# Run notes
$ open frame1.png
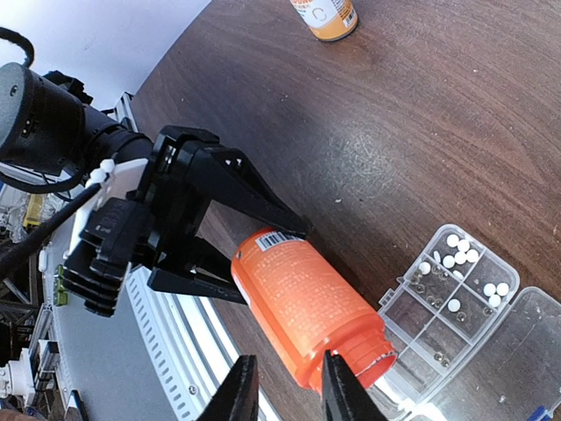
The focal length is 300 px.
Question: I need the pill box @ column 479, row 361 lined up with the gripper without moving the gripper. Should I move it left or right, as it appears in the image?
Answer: left

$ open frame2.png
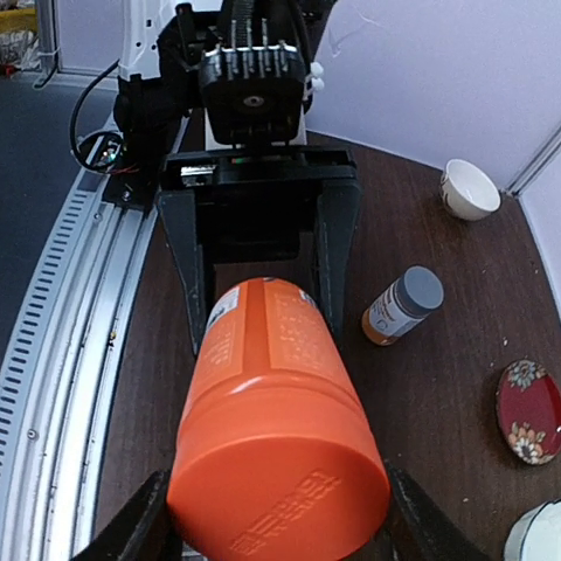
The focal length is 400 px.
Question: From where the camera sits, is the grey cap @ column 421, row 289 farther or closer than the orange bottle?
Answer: farther

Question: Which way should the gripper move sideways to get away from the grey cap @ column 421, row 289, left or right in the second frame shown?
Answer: left

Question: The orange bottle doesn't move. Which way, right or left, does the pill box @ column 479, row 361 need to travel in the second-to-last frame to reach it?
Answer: left

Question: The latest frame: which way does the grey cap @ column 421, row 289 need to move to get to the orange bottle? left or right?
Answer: left

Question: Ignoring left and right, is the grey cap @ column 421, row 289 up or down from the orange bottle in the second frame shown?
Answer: up

